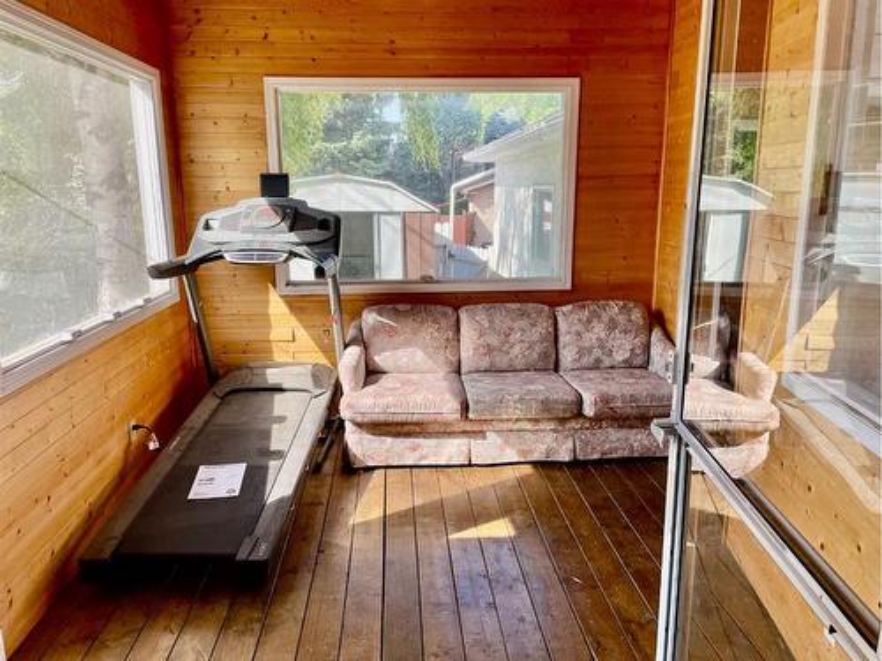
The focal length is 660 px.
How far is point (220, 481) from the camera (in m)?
3.088
